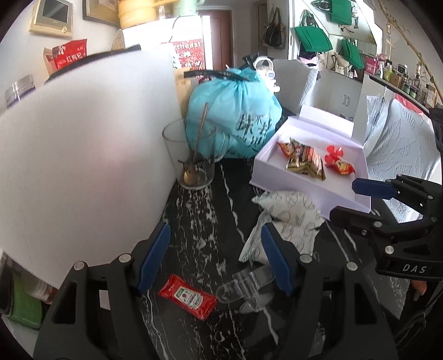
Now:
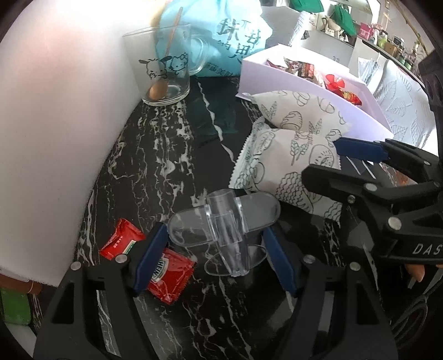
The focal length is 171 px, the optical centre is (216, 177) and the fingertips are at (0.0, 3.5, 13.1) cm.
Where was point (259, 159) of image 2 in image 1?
[257, 245]
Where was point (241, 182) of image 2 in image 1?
[245, 258]
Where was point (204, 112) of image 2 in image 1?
[225, 197]
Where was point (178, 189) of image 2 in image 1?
[208, 258]
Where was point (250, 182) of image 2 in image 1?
[250, 258]
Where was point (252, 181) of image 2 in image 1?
[252, 258]
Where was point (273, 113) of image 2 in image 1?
[271, 211]
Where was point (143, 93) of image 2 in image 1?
[178, 175]
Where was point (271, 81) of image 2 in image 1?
[275, 178]
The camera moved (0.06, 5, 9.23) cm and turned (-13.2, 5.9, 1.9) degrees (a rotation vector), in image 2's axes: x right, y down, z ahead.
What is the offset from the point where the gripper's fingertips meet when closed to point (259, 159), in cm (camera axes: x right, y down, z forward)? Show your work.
Same point in image 1: (257, 245)
Lens distortion: too large to triangulate
Depth by eye ≈ 12.1 cm
Right of the camera = (x - centre x) × depth / focal length = (259 - 216) × 12.1 / 171 = 3.0 cm
Down from the camera = (y - centre y) × depth / focal length = (159 - 177) × 12.1 / 171 = -1.3 cm
Offset = (right, down, depth) - fingertips = (3.0, -1.3, 12.1) - (0.0, 3.5, 13.1) = (3.0, -4.8, -1.0) cm
Between the fingers? no
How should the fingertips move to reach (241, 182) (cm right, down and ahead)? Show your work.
Same point in image 1: (245, 258)
Lens distortion: too large to triangulate
Depth by eye ≈ 12.4 cm
Right of the camera = (x - centre x) × depth / focal length = (241 - 216) × 12.4 / 171 = 1.8 cm
Down from the camera = (y - centre y) × depth / focal length = (182 - 177) × 12.4 / 171 = 0.4 cm
Offset = (right, down, depth) - fingertips = (1.8, 0.4, 12.4) - (0.0, 3.5, 13.1) = (1.8, -3.1, -0.7) cm
Between the fingers? no
